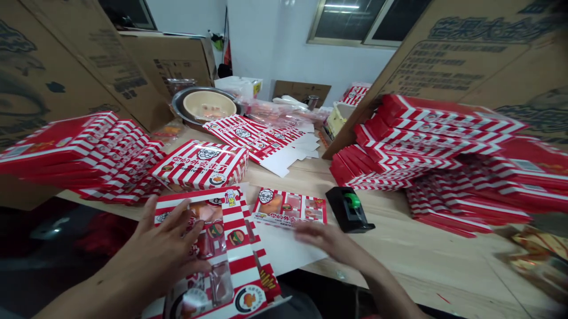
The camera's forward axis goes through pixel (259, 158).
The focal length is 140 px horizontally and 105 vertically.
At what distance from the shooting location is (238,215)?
212 millimetres

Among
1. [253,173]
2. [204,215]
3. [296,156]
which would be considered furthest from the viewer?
[296,156]

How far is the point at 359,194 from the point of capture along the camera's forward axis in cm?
49.8

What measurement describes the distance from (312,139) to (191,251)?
0.708 meters

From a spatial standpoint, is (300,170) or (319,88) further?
(319,88)

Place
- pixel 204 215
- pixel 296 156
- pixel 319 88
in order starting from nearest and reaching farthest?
pixel 204 215 < pixel 296 156 < pixel 319 88

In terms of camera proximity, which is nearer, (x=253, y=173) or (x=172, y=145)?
(x=253, y=173)

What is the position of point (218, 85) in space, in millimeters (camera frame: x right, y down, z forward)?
(-252, -590, 850)

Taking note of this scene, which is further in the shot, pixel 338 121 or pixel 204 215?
pixel 338 121

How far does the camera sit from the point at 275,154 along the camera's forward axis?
59.1 cm

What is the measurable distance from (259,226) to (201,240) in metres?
0.190

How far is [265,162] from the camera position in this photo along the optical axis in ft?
1.814

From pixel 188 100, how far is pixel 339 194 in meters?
0.930

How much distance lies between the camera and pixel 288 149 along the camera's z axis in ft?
2.057

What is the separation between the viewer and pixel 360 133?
1.348 ft

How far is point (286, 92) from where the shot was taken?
1.863 metres

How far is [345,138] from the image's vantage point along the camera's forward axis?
51.5cm

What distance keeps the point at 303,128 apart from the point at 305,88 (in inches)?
53.37

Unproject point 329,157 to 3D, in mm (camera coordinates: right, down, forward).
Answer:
(295, -7, 598)

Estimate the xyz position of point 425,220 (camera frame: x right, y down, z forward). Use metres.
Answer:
(0.475, 0.237, 0.401)

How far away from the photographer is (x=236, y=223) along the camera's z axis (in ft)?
0.656

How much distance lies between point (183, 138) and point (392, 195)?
904 mm

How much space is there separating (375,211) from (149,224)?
1.944 feet
